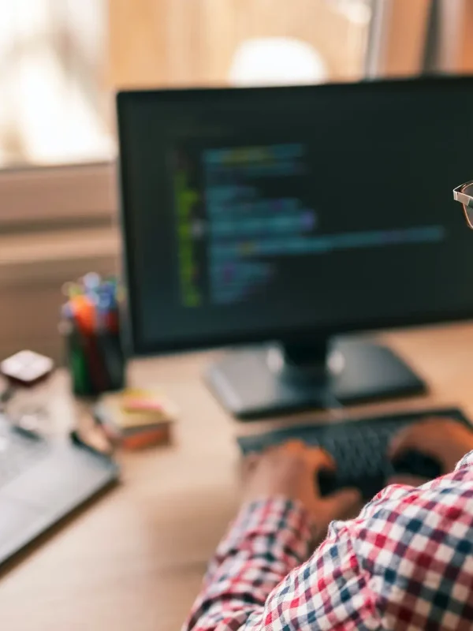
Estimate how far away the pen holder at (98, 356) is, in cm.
128.2
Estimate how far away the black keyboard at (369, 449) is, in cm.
115.8
